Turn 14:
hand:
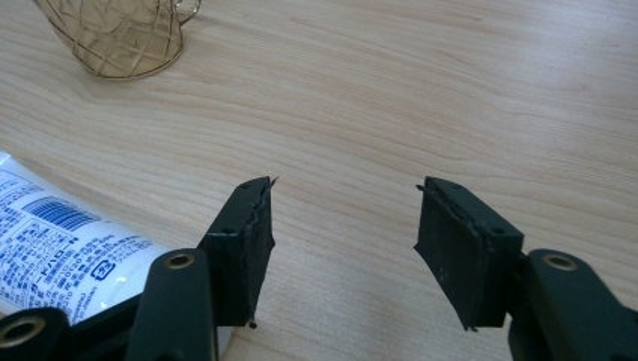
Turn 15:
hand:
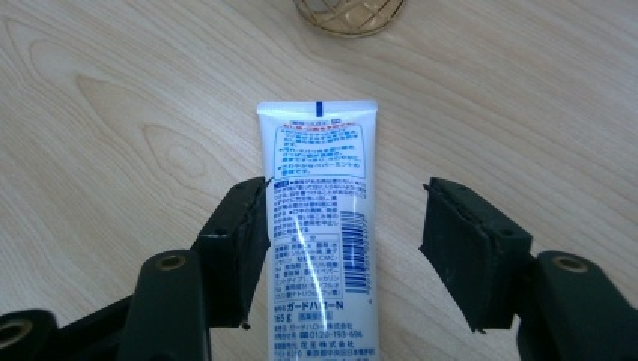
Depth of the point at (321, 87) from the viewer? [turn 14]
210 millimeters

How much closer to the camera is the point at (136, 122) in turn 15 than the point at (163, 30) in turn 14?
32 millimeters

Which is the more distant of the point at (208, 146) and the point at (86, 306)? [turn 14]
the point at (208, 146)

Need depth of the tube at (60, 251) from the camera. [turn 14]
109 millimeters

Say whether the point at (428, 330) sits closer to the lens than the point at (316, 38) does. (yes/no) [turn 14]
yes

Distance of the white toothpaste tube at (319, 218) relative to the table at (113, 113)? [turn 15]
135 millimeters

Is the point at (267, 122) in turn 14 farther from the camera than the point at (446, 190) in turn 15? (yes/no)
yes

